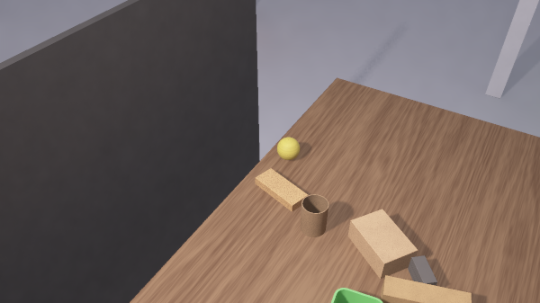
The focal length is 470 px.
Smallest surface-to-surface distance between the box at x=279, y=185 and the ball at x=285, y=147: 4.9 centimetres
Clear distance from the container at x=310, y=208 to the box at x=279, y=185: 3.6 centimetres
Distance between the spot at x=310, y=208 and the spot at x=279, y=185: 10.8 centimetres
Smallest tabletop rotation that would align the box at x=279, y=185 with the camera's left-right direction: 48 deg
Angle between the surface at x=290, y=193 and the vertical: 90 deg
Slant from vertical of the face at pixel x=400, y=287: 90 deg
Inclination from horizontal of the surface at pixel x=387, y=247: 0 deg
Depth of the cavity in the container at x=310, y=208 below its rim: 7.1 centimetres
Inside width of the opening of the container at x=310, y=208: 5.2 centimetres
